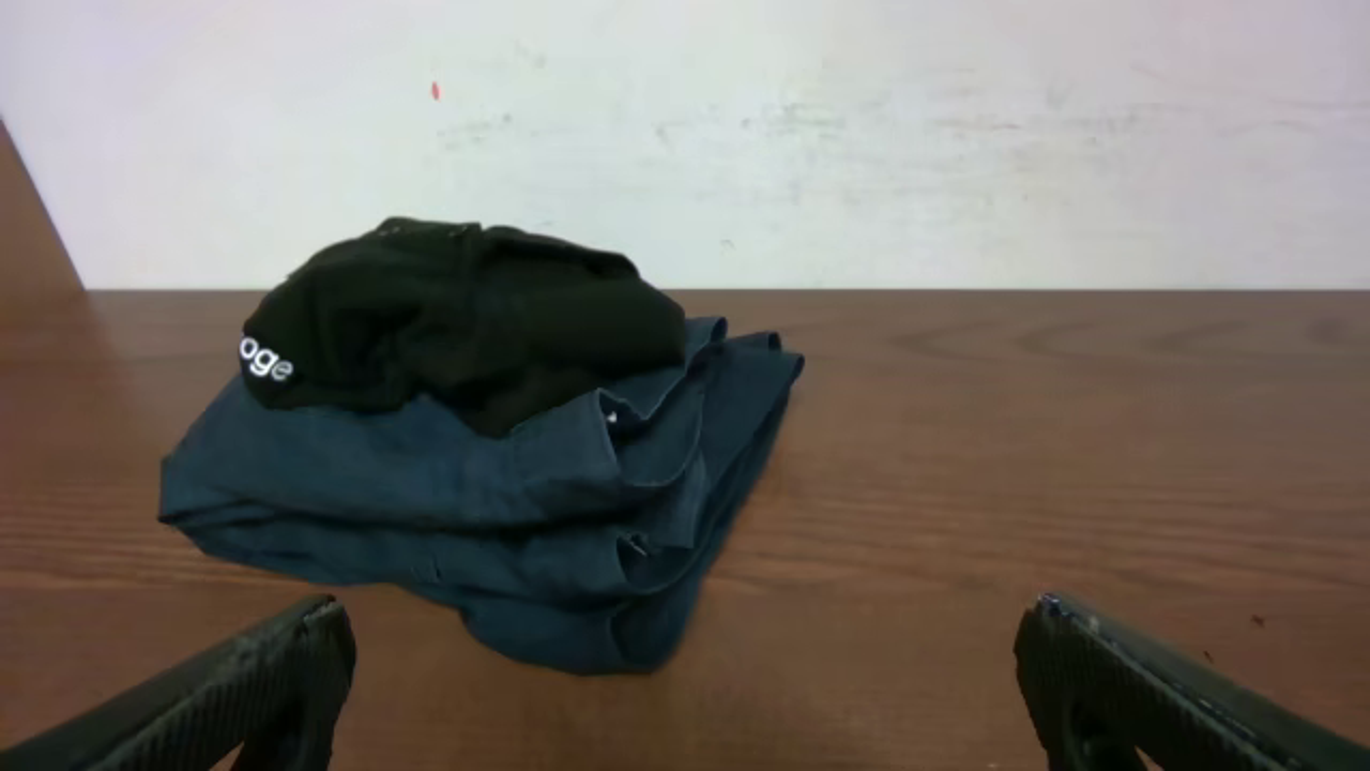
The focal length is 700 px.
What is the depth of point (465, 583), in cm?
29.2
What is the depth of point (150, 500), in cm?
38.2
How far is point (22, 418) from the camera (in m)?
0.455
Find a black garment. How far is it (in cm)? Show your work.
Location: (497, 318)
Opposite edges: (264, 300), (682, 355)
Size in the image = √((682 - 264)² + (355 - 300)²) = 422 px
Actual size ≈ 19.9 cm
Distance = focal length × actual size / size in the image = 700 × 19.9 / 422 = 33.0 cm
